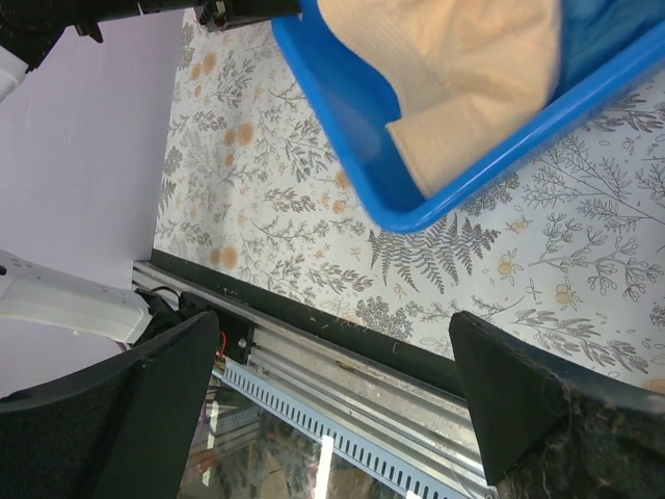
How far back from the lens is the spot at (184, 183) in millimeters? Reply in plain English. The depth at the spot at (184, 183) is 767 mm.
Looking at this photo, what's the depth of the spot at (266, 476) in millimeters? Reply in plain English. In this image, the depth of the spot at (266, 476) is roughly 608 mm.
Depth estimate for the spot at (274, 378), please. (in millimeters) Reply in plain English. The spot at (274, 378) appears at a camera distance of 602 mm.
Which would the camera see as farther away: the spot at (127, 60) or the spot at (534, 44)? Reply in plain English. Between the spot at (127, 60) and the spot at (534, 44), the more distant from the lens is the spot at (127, 60).
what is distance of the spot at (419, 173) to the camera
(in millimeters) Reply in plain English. In this image, the depth of the spot at (419, 173) is roughly 342 mm.
